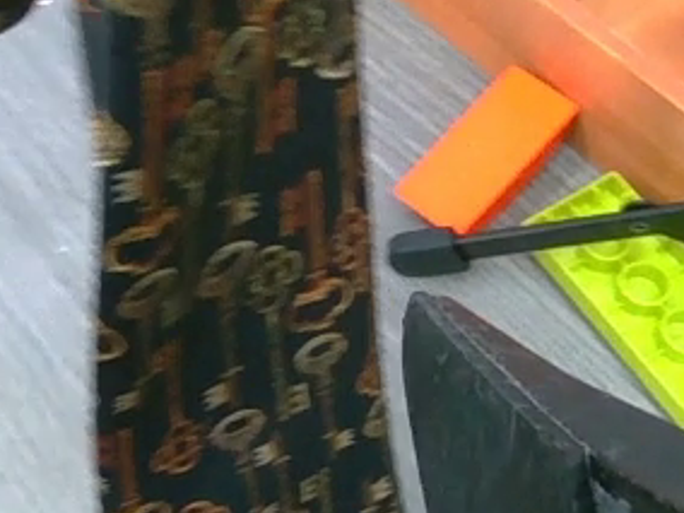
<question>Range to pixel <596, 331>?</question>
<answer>0.302 m</answer>
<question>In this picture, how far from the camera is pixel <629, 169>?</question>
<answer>0.313 m</answer>
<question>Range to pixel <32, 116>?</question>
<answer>0.340 m</answer>
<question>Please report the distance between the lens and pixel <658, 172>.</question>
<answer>0.302 m</answer>
